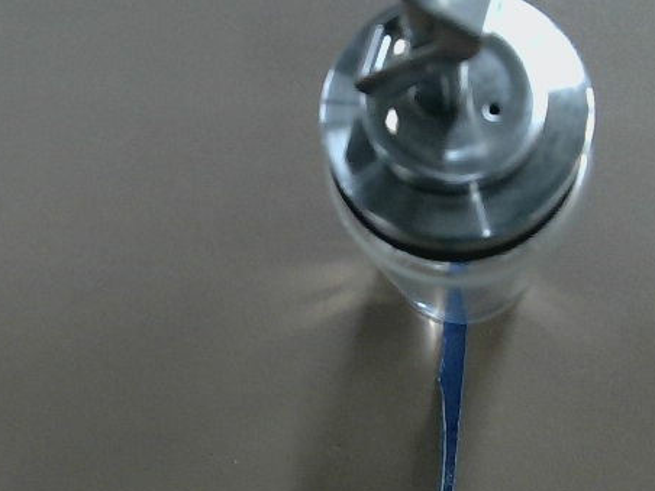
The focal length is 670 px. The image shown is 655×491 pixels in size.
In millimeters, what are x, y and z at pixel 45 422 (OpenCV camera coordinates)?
(-124, 78, 305)

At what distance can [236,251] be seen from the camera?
0.987 feet

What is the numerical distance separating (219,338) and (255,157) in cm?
8.3

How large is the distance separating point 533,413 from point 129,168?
209mm

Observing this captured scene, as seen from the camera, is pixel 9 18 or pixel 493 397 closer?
pixel 493 397

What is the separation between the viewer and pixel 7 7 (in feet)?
1.120

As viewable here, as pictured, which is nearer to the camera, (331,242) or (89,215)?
(331,242)

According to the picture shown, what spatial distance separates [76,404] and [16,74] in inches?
6.45

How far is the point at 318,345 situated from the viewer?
0.288m

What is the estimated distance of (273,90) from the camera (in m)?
0.309

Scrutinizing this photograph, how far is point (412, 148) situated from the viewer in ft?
0.392

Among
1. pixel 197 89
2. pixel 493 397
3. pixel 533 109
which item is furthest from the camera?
pixel 197 89

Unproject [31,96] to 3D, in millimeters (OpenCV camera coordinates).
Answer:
(-145, -73, 331)

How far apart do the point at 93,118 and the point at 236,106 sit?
7.1 centimetres

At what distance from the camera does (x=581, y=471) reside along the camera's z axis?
0.262m

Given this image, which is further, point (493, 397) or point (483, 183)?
point (493, 397)

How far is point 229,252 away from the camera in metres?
0.301

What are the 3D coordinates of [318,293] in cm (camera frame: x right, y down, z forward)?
(-0.4, 2.1, 29.2)

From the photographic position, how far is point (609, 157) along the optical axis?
27.8 centimetres

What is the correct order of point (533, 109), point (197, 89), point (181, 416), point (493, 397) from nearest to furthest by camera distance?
point (533, 109) < point (493, 397) < point (181, 416) < point (197, 89)

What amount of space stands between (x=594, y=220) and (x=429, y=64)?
0.199 m

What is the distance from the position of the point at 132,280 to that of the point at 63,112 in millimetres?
92

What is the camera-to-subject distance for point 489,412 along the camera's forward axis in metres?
0.272
